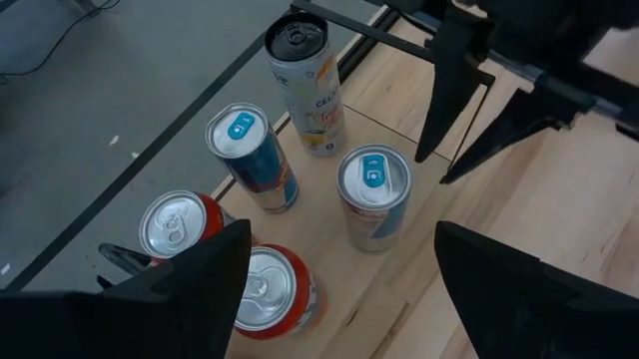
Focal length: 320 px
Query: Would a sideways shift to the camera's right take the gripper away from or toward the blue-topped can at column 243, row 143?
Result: away from
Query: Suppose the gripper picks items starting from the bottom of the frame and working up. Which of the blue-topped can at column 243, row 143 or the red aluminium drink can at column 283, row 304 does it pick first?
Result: the red aluminium drink can
